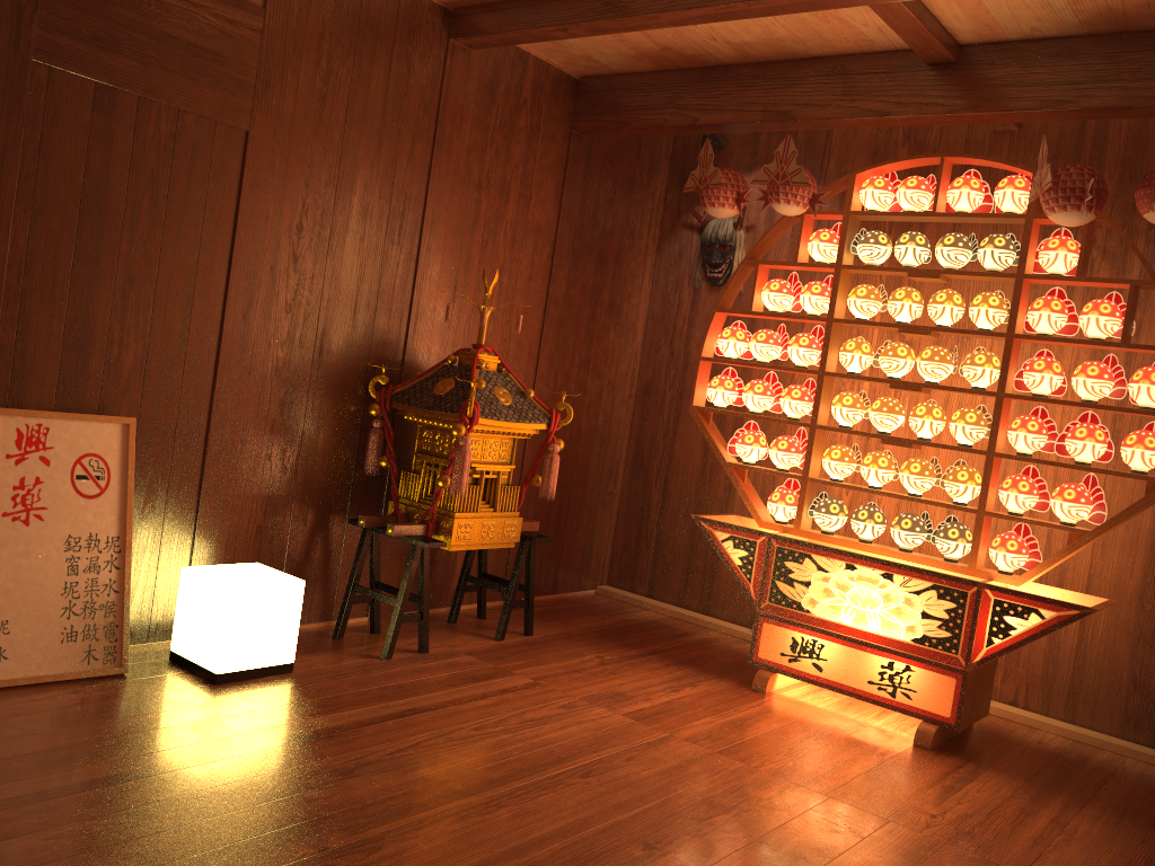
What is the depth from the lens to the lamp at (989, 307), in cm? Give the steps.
Opposite edges: (968, 309), (1009, 309)
True size across the line of sight ≈ 15.4 cm
Apparent size = 1009 - 968 = 41 px
Focal length ≈ 1000 px
Distance from the camera = focal length * true size / apparent size = 1000 * 15.4 / 41 = 375.6 cm
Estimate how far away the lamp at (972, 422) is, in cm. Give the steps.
Opposite edges: (948, 425), (990, 425)
True size across the line of sight ≈ 16.0 cm
Apparent size = 990 - 948 = 42 px
Distance from the camera = focal length * true size / apparent size = 1000 * 16.0 / 42 = 381.0 cm
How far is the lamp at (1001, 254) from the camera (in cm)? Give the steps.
Opposite edges: (977, 250), (1019, 250)
True size across the line of sight ≈ 16.0 cm
Apparent size = 1019 - 977 = 42 px
Distance from the camera = focal length * true size / apparent size = 1000 * 16.0 / 42 = 381.0 cm
